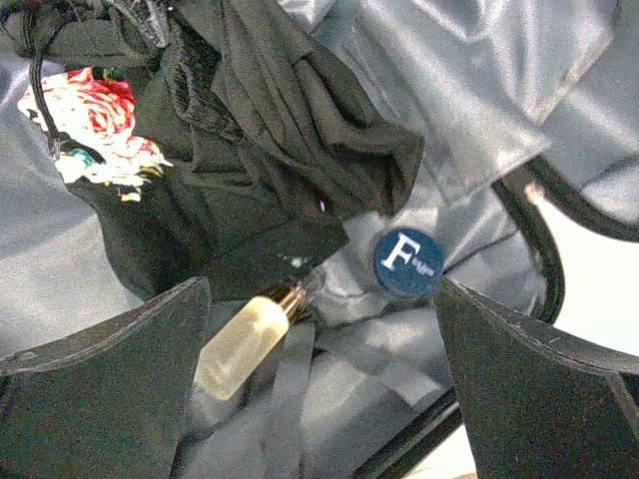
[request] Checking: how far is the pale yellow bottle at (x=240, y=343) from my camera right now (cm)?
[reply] approximately 27.4cm
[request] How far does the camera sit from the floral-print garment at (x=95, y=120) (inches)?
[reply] approximately 11.9in
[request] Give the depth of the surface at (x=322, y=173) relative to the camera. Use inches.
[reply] approximately 9.6in
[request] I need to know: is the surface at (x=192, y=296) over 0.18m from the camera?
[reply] nope
